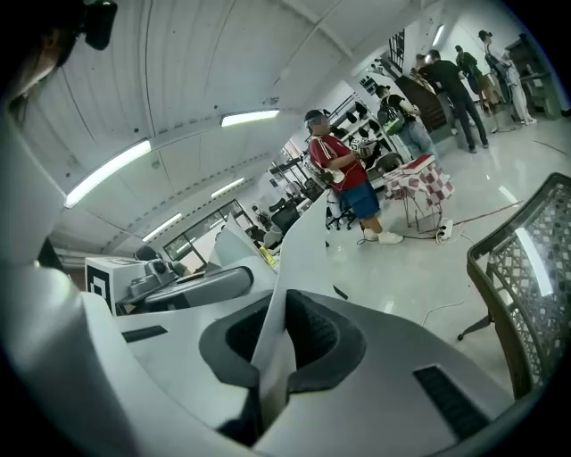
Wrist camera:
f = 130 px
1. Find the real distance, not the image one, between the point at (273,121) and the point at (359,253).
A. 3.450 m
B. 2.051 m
A. 3.450 m
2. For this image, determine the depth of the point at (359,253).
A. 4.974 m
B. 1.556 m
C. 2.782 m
B. 1.556 m
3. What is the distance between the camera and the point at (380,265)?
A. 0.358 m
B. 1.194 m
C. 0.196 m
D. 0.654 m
B. 1.194 m
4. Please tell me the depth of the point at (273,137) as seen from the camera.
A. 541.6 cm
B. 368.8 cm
B. 368.8 cm
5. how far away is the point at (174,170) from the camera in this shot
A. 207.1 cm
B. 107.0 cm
A. 207.1 cm
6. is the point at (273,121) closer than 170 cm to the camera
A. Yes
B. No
B. No
